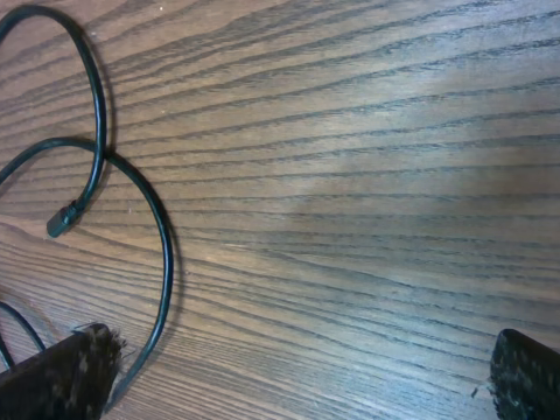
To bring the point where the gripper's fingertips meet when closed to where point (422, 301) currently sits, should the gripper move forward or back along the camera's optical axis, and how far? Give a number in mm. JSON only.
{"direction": "forward", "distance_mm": 54}

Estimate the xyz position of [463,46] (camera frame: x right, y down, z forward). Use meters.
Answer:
(0.062, -0.055, 0.122)

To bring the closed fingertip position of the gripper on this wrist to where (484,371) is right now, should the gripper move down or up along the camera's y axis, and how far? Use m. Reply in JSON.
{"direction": "down", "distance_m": 0.030}

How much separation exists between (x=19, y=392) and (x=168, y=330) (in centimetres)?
15.9

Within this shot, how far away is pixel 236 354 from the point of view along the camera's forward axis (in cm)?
20.2

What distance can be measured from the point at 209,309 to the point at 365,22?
0.155 meters

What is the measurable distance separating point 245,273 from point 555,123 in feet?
0.462

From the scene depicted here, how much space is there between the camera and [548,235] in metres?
0.122

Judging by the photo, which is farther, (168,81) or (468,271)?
(168,81)

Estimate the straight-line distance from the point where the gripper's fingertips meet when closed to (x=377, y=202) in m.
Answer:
0.072

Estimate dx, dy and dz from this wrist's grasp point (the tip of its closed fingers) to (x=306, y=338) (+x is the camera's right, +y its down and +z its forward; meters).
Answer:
(0.005, 0.027, 0.085)

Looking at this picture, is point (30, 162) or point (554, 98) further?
point (30, 162)

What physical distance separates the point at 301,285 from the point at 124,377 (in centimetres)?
15.3

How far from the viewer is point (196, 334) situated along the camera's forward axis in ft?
0.697

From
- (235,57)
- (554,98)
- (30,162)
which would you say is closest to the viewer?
(554,98)

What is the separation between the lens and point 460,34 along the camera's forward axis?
0.399 feet

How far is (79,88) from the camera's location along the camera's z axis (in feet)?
0.685

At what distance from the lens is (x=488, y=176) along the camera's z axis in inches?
5.02

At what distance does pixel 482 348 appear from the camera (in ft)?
0.466

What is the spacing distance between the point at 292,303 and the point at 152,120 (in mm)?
112

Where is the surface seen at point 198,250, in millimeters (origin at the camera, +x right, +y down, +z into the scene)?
(-41, 21, 197)

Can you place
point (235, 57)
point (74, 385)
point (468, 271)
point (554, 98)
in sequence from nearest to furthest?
1. point (74, 385)
2. point (554, 98)
3. point (468, 271)
4. point (235, 57)

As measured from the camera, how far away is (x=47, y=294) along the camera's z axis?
0.883ft

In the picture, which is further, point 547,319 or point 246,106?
point 246,106

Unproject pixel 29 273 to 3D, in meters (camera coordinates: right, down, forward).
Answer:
(-0.171, 0.044, 0.272)

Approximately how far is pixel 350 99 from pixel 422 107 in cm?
2.7

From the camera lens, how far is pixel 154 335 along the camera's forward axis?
220 mm
